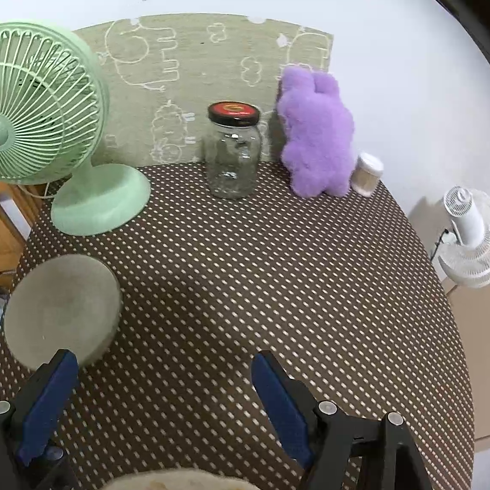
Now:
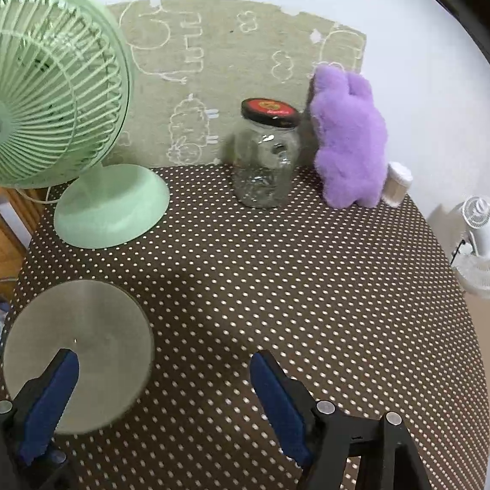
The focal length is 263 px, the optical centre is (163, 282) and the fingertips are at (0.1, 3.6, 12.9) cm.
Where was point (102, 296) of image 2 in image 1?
[92, 279]
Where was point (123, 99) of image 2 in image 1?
[100, 113]
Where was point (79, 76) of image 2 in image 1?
[66, 96]
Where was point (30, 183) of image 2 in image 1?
[31, 180]
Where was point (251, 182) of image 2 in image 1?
[222, 176]
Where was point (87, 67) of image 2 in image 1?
[71, 89]
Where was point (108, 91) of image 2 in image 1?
[88, 107]
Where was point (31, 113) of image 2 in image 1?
[29, 126]
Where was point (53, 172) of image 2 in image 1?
[49, 171]
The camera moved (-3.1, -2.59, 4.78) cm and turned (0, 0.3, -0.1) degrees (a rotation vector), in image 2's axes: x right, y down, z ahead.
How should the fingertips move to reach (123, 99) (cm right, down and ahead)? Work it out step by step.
Same point in image 1: (100, 113)
Lens distortion: too large to triangulate
Depth by eye ≈ 15.7 cm
Right of the camera ≈ -3.0 cm
Down from the camera ≈ -13.5 cm
From the fingertips = (right, down, depth) - fingertips = (-3.0, -13.5, 15.7) - (0.1, 3.6, 12.9) = (-3.1, -17.1, 2.8) cm
If I closed now, would that point be between the fingertips? no
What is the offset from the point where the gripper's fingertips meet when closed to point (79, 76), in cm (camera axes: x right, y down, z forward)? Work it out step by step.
Same point in image 1: (66, 96)
Lens distortion: too large to triangulate
Depth by eye ≈ 12.3 cm
Right of the camera ≈ -5.4 cm
Down from the camera ≈ -13.2 cm
From the fingertips = (right, down, depth) - fingertips = (-5.4, -13.2, 12.3) - (0.1, 3.6, 12.9) = (-5.5, -16.8, -0.6) cm
If I closed now, would that point be between the fingertips? no
